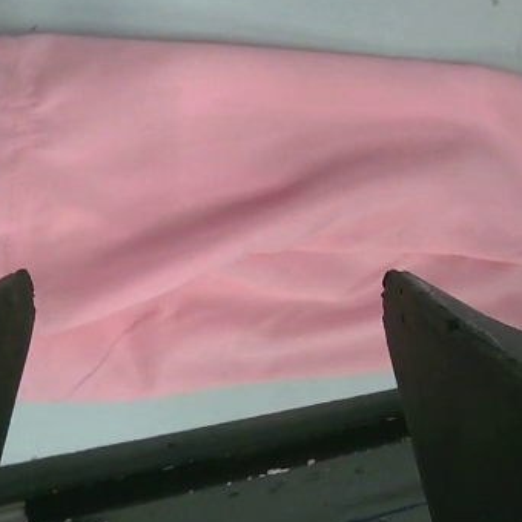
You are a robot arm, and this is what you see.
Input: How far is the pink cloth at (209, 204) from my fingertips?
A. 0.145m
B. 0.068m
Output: A.
